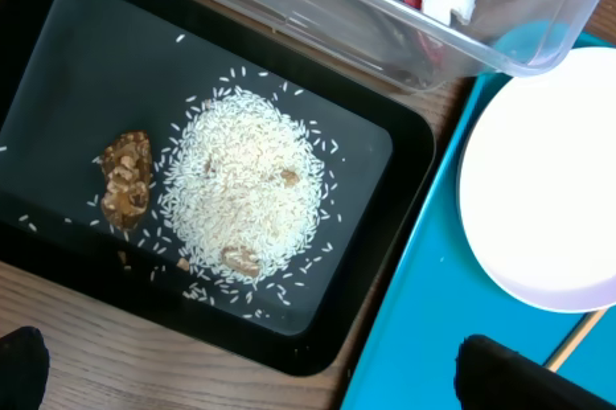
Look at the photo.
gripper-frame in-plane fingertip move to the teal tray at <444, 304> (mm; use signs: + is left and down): [-144, 141]
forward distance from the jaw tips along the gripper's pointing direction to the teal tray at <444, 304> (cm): 18.4
